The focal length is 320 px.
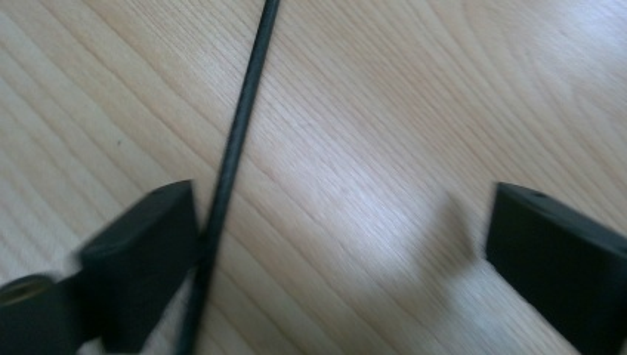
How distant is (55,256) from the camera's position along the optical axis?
0.095 m

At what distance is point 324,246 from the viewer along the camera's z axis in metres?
0.100

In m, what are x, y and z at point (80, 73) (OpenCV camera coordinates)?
(-0.079, -0.035, 0.108)

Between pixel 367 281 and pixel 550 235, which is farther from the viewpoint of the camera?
pixel 367 281

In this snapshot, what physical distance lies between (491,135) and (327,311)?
82mm

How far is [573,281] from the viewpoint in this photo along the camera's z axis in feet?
0.203

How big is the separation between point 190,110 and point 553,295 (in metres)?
0.111

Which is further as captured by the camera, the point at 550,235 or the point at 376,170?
the point at 376,170

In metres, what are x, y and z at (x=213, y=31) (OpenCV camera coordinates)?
(-0.036, -0.052, 0.115)

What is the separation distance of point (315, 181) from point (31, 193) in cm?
8.8

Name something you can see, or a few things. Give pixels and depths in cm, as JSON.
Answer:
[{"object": "rod", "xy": [238, 141], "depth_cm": 10.5}]

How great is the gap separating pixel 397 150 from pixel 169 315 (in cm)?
8.7

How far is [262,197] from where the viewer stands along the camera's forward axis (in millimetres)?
102

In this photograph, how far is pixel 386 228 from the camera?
0.103m

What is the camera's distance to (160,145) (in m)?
0.104

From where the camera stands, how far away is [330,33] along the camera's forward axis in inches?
4.62

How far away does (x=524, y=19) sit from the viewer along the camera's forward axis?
124 mm

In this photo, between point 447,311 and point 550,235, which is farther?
point 447,311
